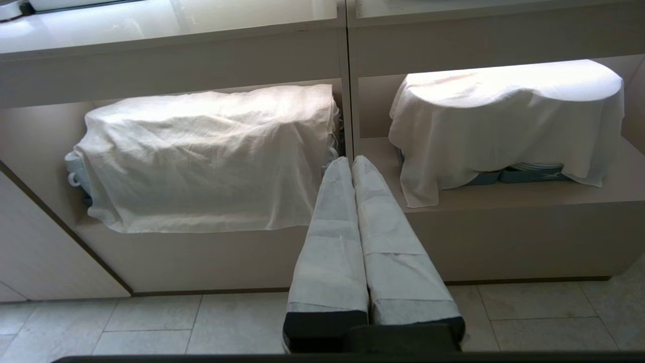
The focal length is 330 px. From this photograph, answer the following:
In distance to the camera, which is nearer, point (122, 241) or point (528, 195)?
point (528, 195)

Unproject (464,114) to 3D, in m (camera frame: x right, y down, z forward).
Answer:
(0.334, -0.170, 0.773)

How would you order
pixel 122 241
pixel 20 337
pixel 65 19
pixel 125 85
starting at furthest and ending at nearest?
pixel 20 337 > pixel 122 241 > pixel 65 19 > pixel 125 85

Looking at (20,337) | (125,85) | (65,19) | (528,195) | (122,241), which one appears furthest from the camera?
(20,337)

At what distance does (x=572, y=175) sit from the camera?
836 millimetres

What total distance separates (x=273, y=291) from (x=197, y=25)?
89.1 centimetres

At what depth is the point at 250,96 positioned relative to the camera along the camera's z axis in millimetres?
947

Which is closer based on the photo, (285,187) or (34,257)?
(285,187)

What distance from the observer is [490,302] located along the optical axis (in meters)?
1.081

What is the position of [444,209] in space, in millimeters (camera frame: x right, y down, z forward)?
(320, 60, 868)

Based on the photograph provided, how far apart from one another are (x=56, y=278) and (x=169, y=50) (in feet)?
3.248

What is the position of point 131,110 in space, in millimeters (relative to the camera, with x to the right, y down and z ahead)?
(-567, -226, 962)

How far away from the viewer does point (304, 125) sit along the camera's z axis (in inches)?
32.81

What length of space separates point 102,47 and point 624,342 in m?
1.500

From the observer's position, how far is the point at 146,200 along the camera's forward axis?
94.0 centimetres

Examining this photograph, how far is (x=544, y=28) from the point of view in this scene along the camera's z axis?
0.531 m

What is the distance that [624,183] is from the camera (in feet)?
2.847

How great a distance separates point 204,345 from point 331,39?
39.99 inches

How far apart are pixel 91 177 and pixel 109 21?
0.449 meters

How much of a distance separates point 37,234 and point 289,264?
73.2cm

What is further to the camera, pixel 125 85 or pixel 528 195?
pixel 528 195

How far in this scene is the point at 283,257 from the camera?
1.020 metres

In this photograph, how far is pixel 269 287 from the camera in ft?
3.785
